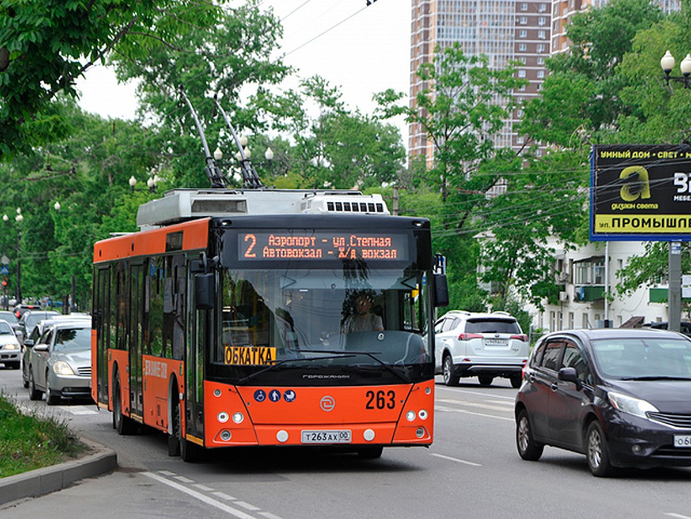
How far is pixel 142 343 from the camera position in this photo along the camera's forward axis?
17484 mm

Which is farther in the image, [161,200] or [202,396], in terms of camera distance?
[161,200]

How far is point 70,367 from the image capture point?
2589cm

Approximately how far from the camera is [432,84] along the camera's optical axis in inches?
2662

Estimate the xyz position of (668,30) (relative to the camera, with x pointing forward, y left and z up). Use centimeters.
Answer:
(5909, -1454, 1029)

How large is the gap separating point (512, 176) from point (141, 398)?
4896 cm

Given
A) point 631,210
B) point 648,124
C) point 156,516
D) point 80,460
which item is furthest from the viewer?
point 648,124

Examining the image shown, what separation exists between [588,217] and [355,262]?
2102 inches

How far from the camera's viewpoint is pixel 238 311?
13711mm

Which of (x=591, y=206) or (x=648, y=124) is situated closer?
(x=591, y=206)

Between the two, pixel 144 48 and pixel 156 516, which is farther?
pixel 144 48

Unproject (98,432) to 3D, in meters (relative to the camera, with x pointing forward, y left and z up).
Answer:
(19.86, 3.74, -2.61)

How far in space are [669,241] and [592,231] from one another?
2350mm

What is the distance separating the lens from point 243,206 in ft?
51.4

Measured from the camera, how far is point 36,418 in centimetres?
1571

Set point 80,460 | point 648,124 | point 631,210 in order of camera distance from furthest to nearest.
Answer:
point 648,124
point 631,210
point 80,460

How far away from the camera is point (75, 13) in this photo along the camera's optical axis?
13.8 metres

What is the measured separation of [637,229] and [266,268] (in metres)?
27.8

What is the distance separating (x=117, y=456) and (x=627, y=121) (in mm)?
50806

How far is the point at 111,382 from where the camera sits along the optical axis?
65.7 ft

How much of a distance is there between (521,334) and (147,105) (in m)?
47.1

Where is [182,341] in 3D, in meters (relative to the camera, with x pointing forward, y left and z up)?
(14.89, 1.85, -0.93)

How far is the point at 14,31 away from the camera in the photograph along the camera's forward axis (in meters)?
13.7
